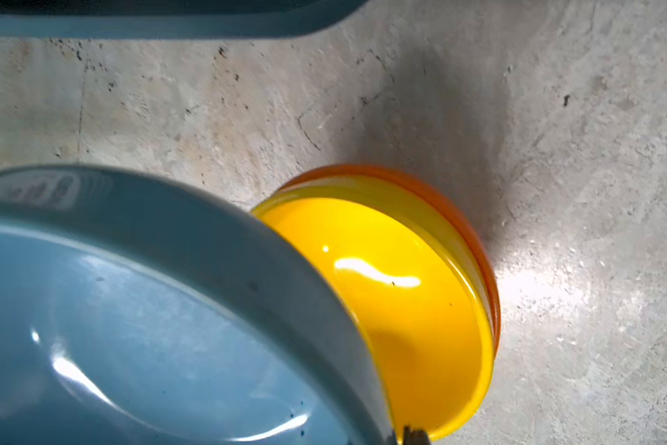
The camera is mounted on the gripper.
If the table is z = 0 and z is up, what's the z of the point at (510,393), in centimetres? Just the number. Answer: 0.0
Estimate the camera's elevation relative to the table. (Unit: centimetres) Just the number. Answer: 21.4
